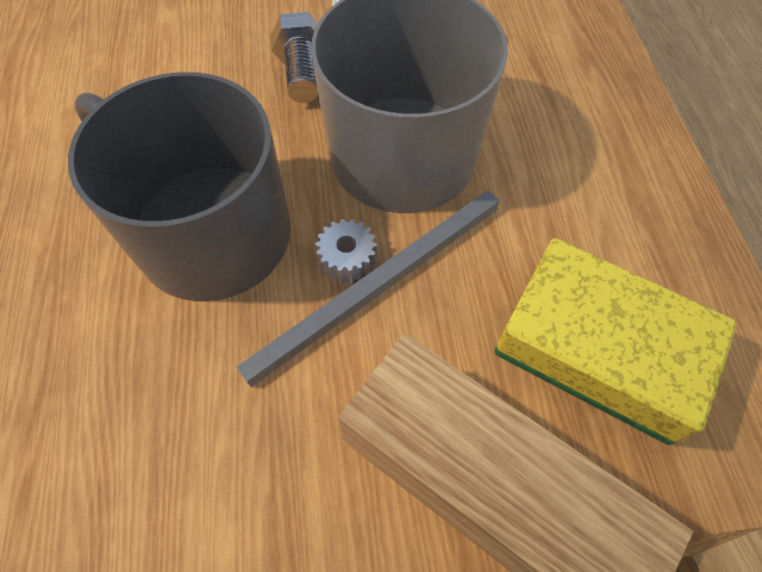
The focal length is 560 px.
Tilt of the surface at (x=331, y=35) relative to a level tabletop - 88°
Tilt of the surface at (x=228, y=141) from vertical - 1°
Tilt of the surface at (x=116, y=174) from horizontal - 89°
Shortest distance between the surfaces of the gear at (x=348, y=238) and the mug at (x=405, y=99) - 0.020m
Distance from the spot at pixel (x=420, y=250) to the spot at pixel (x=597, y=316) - 0.094m
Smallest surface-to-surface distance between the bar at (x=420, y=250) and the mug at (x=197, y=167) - 0.036m
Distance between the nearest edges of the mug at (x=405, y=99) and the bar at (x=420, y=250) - 0.012m
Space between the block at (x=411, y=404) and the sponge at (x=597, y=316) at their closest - 0.034m
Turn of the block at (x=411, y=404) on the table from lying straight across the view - 37°
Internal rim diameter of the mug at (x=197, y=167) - 0.084m
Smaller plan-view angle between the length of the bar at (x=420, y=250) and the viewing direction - 51°
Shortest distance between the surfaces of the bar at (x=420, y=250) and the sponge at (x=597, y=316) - 0.041m
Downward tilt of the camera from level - 62°
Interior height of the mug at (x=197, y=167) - 0.067m
